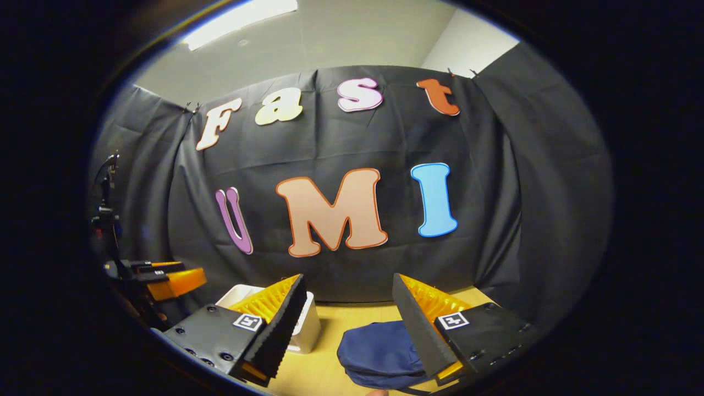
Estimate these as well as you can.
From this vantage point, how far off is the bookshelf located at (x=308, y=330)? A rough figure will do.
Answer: 331 mm
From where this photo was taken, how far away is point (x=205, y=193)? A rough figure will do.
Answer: 541 mm
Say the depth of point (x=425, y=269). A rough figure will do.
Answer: 522 mm
